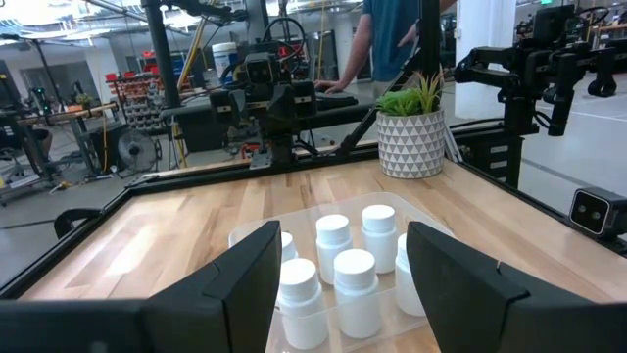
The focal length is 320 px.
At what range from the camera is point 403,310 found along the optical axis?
0.29 metres

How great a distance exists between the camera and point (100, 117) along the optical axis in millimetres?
3760

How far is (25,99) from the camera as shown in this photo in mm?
3727

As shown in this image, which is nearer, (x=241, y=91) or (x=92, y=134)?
(x=241, y=91)

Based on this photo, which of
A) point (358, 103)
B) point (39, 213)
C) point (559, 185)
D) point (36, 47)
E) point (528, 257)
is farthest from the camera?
point (36, 47)

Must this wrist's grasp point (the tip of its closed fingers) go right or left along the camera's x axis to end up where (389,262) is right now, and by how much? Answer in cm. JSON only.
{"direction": "right", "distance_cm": 7.3}

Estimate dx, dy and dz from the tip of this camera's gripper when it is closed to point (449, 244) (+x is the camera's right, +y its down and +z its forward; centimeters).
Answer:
(2.6, -0.2, -2.5)

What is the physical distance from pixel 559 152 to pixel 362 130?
2.55 m

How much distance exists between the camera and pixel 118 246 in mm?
512

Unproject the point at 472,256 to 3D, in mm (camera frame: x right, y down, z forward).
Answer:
(38, 19, 77)

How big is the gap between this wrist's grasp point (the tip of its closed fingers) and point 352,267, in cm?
18.4

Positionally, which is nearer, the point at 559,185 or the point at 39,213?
the point at 559,185

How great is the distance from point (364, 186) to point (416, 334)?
13.75 inches

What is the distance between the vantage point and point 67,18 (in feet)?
12.55

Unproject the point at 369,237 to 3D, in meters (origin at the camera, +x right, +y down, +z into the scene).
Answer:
(0.061, 0.067, 0.364)

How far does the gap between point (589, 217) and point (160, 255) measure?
0.57m

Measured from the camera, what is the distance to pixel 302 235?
0.42 metres

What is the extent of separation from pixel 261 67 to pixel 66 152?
14.840ft

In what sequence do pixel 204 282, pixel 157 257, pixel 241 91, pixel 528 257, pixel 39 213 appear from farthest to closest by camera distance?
pixel 39 213, pixel 241 91, pixel 157 257, pixel 528 257, pixel 204 282

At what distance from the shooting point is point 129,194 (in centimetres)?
71.4

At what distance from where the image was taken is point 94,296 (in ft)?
1.31

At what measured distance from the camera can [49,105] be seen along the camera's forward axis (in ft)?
11.93

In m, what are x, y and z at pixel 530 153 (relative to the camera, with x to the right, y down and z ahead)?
(1.879, -0.229, 2.758)

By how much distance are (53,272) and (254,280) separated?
55.3 cm

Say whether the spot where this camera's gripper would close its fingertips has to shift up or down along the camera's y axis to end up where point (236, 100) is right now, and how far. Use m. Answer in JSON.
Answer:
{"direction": "up", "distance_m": 0.162}

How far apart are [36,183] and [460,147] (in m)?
4.61

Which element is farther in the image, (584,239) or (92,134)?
(92,134)
